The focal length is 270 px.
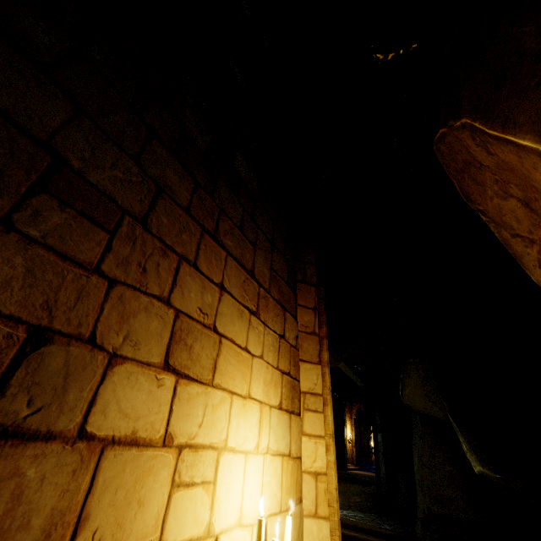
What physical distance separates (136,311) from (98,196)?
591mm

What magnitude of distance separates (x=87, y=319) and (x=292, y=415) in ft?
6.96

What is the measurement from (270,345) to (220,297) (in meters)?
0.82

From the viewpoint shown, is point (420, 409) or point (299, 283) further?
point (420, 409)

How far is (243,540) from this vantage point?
1.66 metres

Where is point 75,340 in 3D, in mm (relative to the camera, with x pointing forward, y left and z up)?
(1085, 782, -280)

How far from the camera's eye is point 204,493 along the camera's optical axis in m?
1.48

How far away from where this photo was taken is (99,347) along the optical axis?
3.81 feet

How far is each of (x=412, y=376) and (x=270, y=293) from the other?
5.04 meters

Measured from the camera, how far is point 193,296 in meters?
1.75

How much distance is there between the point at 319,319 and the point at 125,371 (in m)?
2.50

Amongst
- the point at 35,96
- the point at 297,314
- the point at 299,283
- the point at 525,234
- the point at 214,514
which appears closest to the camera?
the point at 35,96

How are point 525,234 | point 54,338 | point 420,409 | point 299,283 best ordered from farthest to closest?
point 420,409 → point 299,283 → point 525,234 → point 54,338

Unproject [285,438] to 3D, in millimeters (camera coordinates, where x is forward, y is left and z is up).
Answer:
(2393, -131, -1484)

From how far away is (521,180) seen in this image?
159cm

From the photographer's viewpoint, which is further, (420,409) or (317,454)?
(420,409)

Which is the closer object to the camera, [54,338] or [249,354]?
[54,338]

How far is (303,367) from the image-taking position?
3041mm

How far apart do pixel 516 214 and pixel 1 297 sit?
2.85m

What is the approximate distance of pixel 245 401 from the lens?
2.00 m

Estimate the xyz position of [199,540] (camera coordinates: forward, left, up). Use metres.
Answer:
(1.38, 0.37, -1.38)

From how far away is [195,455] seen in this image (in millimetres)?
1487

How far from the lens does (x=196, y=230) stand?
6.32ft
